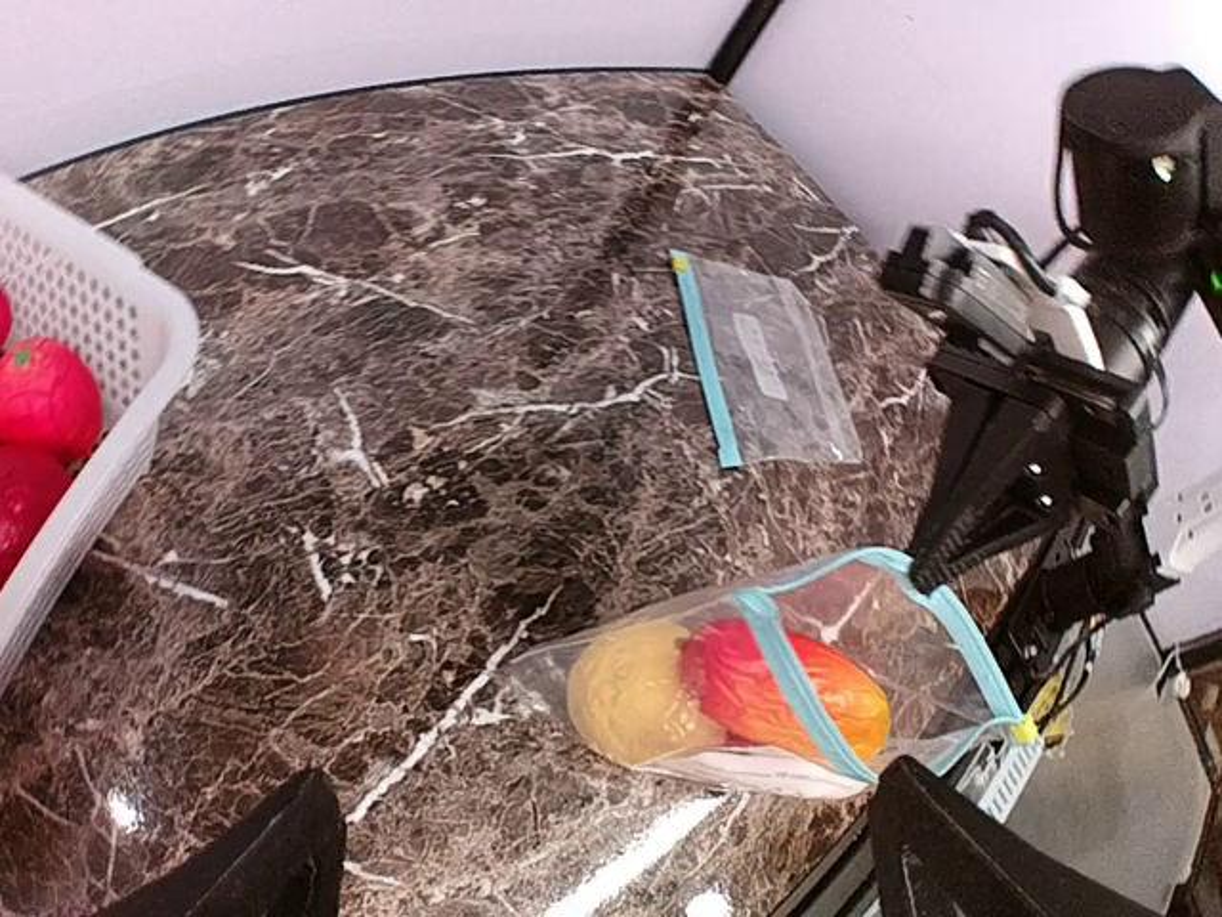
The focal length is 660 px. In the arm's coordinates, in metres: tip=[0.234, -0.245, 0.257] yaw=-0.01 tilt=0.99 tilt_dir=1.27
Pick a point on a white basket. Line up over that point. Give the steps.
White basket: at (79, 287)
Spot straight below the gripper: (416, 795)
Offset right in the image ≈ -0.216 m
Offset up in the image ≈ 0.204 m
Image right, in the arm's axes = (cos(yaw), sin(yaw)) = (cos(-0.01), sin(-0.01)) = (1.000, -0.010)
Image up, in the arm's axes = (-sin(yaw), cos(yaw)) = (0.010, 1.000)
Move = offset right * image right + offset up * image up = -0.216 * (1.000, -0.010) + 0.204 * (0.010, 1.000) = (-0.214, 0.206) m
Goal = tip + move = (0.234, -0.245) + (-0.214, 0.206) = (0.020, -0.039) m
Length of the move = sqrt((-0.214)^2 + 0.206^2) = 0.297 m
Lined up before moving (within 0.02 m)? 0.297 >= 0.02, so no
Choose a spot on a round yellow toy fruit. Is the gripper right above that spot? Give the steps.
Round yellow toy fruit: at (634, 715)
Spot straight below the gripper: (416, 795)
Offset right in the image ≈ 0.081 m
Offset up in the image ≈ 0.038 m
Image right, in the arm's axes = (cos(yaw), sin(yaw)) = (cos(-0.01), sin(-0.01)) = (1.000, -0.010)
Image up, in the arm's axes = (-sin(yaw), cos(yaw)) = (0.010, 1.000)
Move = offset right * image right + offset up * image up = 0.081 * (1.000, -0.010) + 0.038 * (0.010, 1.000) = (0.081, 0.037) m
Goal = tip + move = (0.234, -0.245) + (0.081, 0.037) = (0.315, -0.208) m
Length of the move = sqrt(0.081^2 + 0.037^2) = 0.089 m
Lined up (within 0.02 m)? 0.089 >= 0.02, so no
